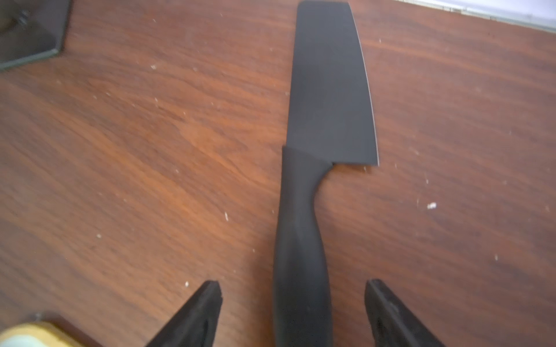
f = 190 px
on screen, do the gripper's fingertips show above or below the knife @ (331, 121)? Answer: The gripper's fingertips appear below the knife @ (331, 121) in the shot.
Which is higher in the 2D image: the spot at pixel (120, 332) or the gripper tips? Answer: The gripper tips are higher in the 2D image.
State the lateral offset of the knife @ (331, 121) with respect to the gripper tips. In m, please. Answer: 0.037 meters right, more or less.
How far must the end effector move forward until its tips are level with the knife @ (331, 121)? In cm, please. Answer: 9.4 centimeters from the fingertips.
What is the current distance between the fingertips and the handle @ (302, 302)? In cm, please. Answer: I estimate 1.4 centimeters.
